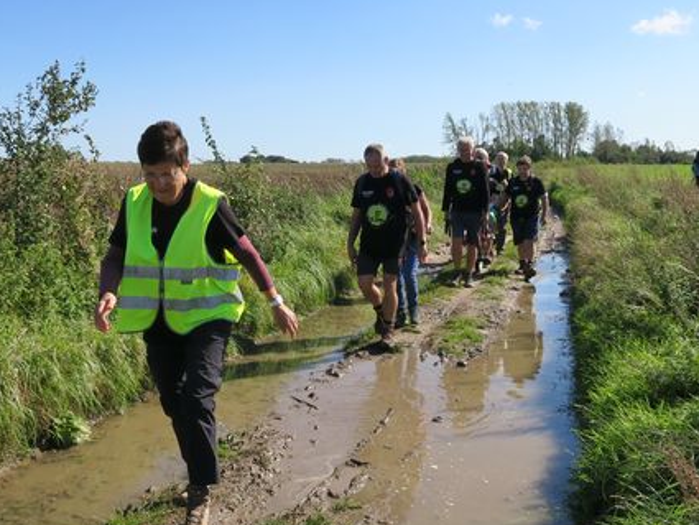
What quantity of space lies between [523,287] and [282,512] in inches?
341

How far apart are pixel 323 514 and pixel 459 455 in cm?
138

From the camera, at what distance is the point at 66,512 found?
180 inches

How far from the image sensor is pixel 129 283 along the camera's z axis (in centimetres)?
413

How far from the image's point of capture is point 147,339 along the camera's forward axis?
13.8 ft

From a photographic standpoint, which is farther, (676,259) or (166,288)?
(676,259)

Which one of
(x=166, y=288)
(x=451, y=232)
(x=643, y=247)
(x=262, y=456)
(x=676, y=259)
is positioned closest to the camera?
(x=166, y=288)

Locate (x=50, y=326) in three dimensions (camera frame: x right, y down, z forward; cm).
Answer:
(-262, 57, 655)

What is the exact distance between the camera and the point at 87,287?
759 cm

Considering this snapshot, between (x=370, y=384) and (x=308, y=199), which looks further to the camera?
(x=308, y=199)

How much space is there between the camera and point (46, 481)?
16.7 feet

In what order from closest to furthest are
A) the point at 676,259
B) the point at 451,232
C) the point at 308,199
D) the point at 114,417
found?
the point at 114,417, the point at 676,259, the point at 451,232, the point at 308,199

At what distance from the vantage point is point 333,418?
611cm

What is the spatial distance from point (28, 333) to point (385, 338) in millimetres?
3665

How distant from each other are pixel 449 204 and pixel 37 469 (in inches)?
312

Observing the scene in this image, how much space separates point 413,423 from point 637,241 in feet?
19.8

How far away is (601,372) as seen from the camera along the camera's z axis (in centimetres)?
625

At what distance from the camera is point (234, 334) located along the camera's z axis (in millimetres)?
8679

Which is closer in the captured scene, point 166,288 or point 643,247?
point 166,288

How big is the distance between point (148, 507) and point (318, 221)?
1013 centimetres

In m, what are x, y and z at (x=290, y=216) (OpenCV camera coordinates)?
(-1.08, -0.84, 13.66)

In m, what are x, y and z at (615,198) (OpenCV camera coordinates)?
(7.75, -1.86, 21.09)

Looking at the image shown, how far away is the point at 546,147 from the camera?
75.5 metres
